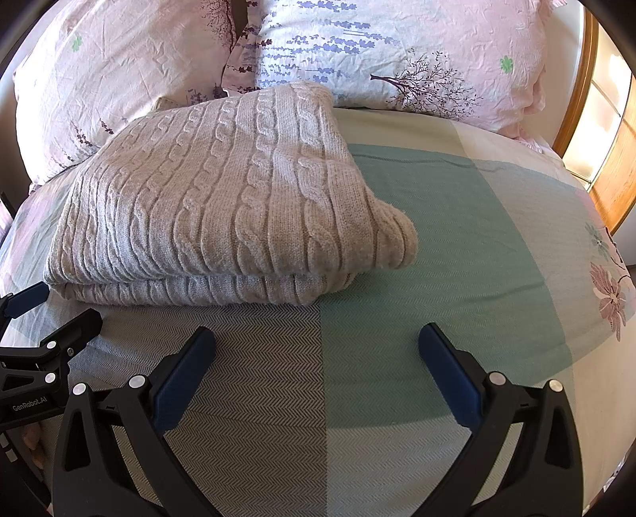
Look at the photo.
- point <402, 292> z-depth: 136 mm
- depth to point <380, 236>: 96 mm
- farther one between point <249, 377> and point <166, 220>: point <249, 377>
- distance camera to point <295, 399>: 106 mm
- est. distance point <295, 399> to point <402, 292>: 83 mm
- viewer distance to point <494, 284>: 136 mm
